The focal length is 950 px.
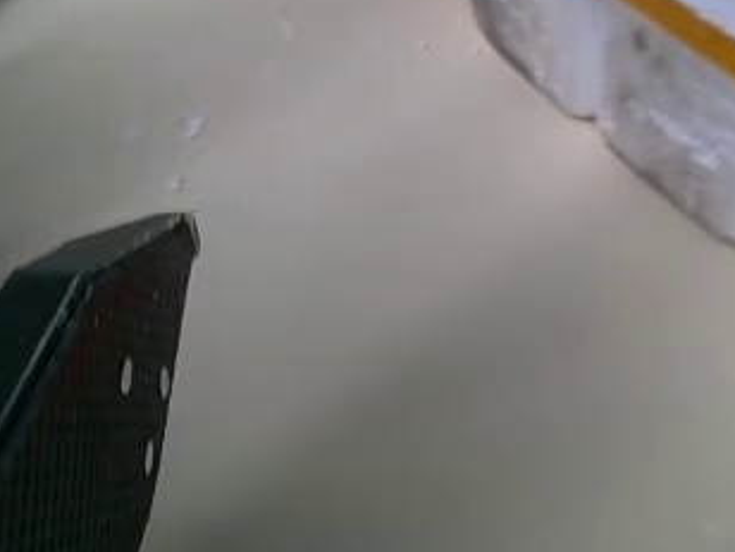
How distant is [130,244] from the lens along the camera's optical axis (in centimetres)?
8.7

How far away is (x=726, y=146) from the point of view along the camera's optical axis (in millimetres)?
289

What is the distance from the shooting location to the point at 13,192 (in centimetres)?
40.0

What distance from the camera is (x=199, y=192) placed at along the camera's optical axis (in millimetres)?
384

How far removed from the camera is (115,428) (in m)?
0.079

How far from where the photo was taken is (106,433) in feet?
0.254

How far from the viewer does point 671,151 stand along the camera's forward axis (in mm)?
317

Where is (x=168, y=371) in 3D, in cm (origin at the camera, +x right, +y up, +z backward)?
(-2.0, -0.9, -9.5)

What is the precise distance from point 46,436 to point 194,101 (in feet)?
1.176

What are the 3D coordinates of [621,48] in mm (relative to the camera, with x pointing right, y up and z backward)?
(84, 75, -304)

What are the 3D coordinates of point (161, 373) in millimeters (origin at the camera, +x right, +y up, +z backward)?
(-20, -9, -92)

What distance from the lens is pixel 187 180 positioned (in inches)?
15.26

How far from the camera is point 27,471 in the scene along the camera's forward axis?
0.065m
